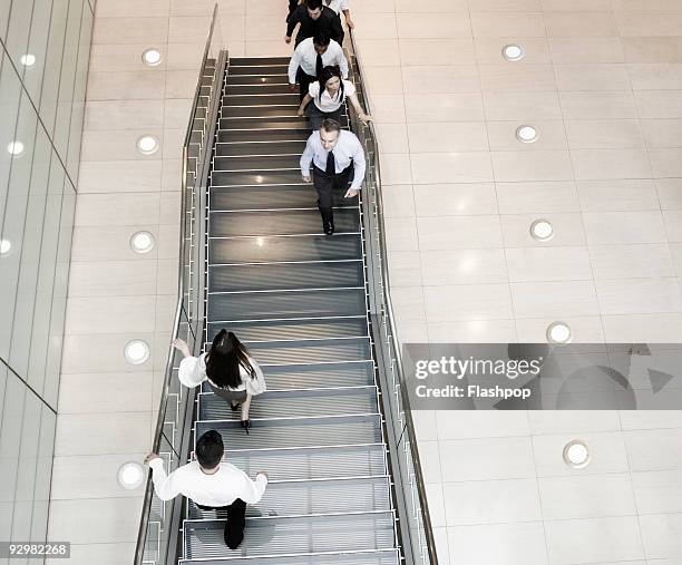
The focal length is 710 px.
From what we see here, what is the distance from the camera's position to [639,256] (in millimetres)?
9586

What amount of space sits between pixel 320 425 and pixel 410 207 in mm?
3752

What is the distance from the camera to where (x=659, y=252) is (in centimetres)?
962

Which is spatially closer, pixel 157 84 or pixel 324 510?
pixel 324 510

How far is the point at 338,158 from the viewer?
7.25m

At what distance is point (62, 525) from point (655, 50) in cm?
1085

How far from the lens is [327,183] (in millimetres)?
7637

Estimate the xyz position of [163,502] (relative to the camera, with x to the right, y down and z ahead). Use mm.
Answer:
(-1497, 1848, 5949)

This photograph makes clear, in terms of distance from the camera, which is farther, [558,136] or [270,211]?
[558,136]

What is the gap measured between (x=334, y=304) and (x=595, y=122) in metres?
5.24

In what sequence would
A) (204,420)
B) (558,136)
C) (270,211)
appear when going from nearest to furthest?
(204,420)
(270,211)
(558,136)

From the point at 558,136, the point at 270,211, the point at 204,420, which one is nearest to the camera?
the point at 204,420

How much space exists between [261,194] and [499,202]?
3390 millimetres

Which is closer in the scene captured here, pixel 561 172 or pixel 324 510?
pixel 324 510

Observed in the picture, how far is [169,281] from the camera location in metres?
9.23

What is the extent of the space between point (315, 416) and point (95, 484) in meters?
2.87

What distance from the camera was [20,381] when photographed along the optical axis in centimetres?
734

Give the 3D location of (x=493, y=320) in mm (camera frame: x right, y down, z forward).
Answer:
(1966, 490, 9133)

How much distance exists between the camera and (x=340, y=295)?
8273mm

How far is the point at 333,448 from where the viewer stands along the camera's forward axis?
278 inches

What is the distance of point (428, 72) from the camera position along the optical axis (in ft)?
36.0

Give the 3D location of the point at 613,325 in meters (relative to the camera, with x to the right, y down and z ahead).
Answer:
(3.53, 0.56, 9.16)

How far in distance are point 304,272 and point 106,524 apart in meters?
3.63
